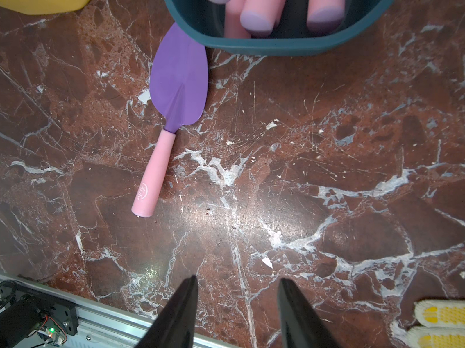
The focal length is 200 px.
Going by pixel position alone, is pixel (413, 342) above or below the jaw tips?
Below
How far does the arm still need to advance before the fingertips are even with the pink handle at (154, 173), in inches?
~5.7 in
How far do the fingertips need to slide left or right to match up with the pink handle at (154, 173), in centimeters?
9.9 cm to the left
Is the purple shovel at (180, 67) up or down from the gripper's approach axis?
Up
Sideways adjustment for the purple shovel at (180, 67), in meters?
0.064 m to the left
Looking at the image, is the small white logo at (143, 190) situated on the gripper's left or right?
Left
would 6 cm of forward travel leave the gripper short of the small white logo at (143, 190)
Yes
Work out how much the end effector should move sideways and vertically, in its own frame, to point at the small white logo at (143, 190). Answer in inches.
4.4 in to the left / 1.2 in down
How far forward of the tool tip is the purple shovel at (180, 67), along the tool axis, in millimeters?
~176 mm
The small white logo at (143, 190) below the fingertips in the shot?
No
